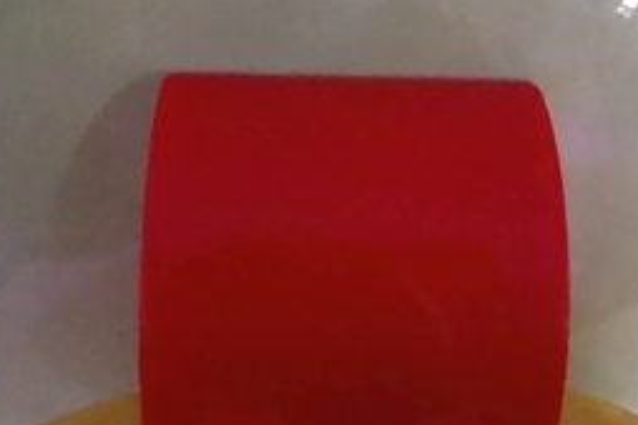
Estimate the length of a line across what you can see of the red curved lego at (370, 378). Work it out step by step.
Real span ≈ 3.1 cm
Edge pixels: (141, 378), (563, 378)
Span in the image = 563 - 141 = 422 px
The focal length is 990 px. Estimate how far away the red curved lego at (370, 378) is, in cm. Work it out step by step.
Depth = focal length × real span / span in the image = 990 × 3.1 / 422 = 7.3 cm
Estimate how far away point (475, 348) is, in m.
0.07
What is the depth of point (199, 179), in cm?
7.3
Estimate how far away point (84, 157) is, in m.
0.09
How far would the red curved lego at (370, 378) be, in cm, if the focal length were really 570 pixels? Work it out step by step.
Depth = focal length × real span / span in the image = 570 × 3.1 / 422 = 4.2 cm
